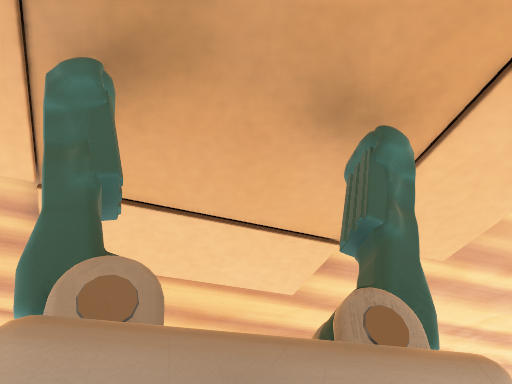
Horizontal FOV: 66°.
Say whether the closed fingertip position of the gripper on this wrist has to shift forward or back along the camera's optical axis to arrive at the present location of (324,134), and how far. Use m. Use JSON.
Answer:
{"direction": "forward", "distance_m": 0.023}

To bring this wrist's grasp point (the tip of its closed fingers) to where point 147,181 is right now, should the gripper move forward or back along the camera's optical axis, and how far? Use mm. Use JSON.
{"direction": "forward", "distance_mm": 41}

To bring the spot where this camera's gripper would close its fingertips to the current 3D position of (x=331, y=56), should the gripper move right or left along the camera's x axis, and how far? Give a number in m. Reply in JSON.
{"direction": "right", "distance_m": 0.027}

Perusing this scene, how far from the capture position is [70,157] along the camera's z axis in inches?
3.27

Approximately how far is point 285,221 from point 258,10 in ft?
0.330

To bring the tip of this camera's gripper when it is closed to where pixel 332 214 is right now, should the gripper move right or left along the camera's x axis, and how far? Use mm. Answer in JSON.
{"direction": "right", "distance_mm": 39}

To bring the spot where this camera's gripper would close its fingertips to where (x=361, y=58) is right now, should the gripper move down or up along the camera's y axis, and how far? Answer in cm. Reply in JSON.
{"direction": "up", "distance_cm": 1.9}

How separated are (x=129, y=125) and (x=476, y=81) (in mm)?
116

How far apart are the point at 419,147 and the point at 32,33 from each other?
0.133m

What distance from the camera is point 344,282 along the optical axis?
0.796 ft

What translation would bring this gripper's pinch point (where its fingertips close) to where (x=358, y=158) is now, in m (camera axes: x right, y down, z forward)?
(0.036, 0.011, 0.001)

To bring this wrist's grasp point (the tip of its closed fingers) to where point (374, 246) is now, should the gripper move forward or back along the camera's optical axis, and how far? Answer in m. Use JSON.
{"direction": "back", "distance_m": 0.025}

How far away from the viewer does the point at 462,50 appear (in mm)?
119

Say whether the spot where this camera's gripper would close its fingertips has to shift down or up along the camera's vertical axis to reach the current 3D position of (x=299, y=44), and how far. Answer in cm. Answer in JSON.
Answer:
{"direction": "up", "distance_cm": 2.2}

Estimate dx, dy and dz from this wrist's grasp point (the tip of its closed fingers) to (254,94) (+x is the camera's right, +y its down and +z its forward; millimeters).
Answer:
(4, -11, 9)

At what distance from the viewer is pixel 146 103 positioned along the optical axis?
132 millimetres

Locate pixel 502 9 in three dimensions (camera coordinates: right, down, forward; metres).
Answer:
(0.068, -0.050, 0.109)

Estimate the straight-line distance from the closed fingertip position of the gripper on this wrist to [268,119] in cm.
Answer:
1.9

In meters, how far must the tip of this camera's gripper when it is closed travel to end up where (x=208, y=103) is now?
0.018

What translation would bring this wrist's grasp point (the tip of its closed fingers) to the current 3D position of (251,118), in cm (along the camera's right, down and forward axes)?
(0.3, -0.4, 1.6)
